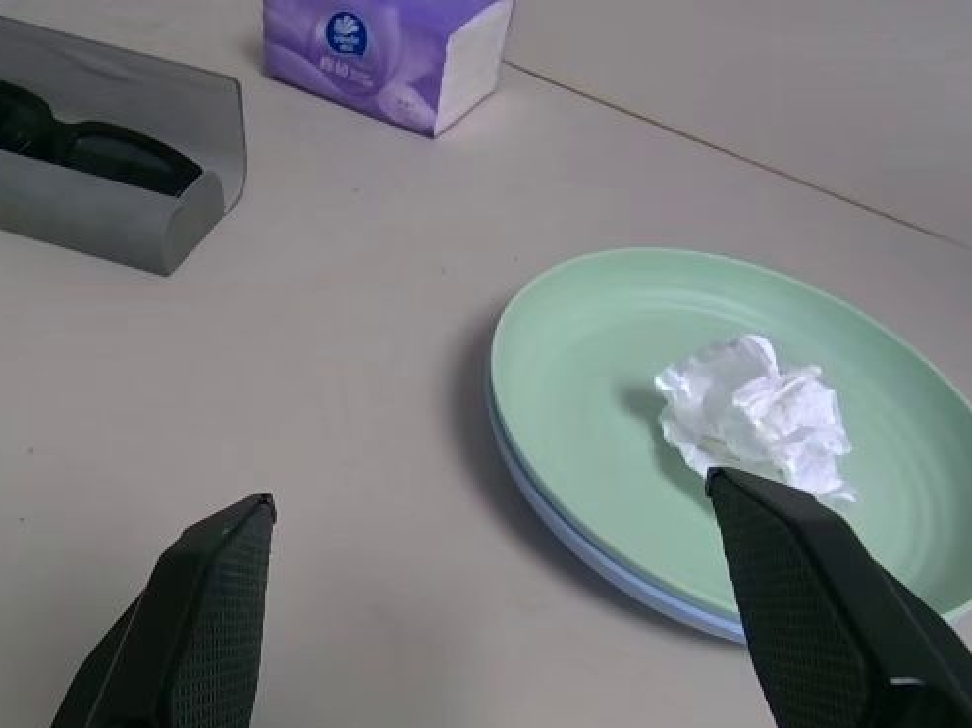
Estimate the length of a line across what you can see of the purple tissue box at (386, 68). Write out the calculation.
Real size ≈ 14.4 cm
Endpoints: (268, 68), (497, 68)
Size in the image = 497 - 268 = 229 px
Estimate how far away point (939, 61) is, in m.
0.75
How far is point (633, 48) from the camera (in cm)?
62.3
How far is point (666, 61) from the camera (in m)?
0.61
